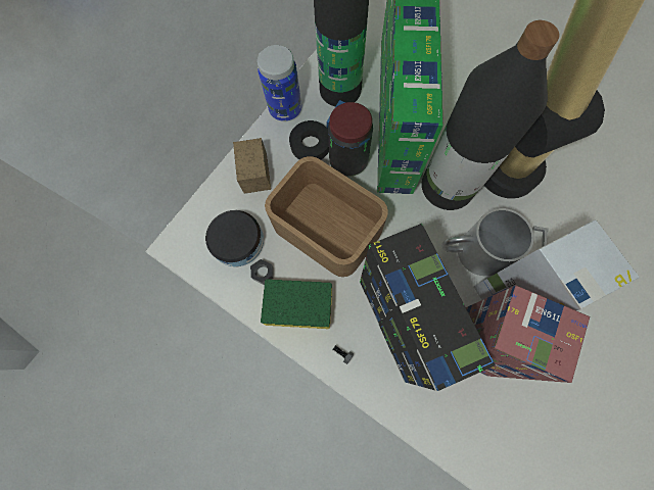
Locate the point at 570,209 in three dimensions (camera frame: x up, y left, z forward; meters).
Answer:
(0.057, -0.392, 0.627)

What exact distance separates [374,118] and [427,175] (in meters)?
0.159

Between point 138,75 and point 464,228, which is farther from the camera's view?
point 138,75

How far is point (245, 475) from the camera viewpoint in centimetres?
121.1

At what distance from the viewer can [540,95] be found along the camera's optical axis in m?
0.394

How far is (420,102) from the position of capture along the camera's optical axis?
1.531ft

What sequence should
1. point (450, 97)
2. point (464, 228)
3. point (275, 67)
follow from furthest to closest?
point (450, 97), point (464, 228), point (275, 67)

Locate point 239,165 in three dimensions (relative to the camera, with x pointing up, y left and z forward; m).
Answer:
(0.124, 0.137, 0.611)

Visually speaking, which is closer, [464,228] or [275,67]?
[275,67]

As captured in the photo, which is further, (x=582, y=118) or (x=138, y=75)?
(x=138, y=75)

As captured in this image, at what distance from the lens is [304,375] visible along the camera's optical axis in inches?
50.88

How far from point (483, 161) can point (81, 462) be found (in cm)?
146.2

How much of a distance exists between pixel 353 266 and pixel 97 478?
1.222 m

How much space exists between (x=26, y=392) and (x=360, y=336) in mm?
1326

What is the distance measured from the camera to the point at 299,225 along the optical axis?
0.629 m

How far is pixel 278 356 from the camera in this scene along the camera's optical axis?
4.304 feet

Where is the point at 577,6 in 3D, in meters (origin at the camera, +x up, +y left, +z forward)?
(0.237, -0.249, 0.387)

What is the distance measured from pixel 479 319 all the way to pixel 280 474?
3.393 feet

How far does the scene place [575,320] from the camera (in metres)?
0.372

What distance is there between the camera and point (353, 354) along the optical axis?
1.838 feet

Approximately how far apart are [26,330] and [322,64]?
140.9 cm

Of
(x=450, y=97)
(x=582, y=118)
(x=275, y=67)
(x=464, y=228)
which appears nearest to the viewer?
(x=582, y=118)

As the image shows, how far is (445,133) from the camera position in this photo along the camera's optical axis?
50.5 centimetres
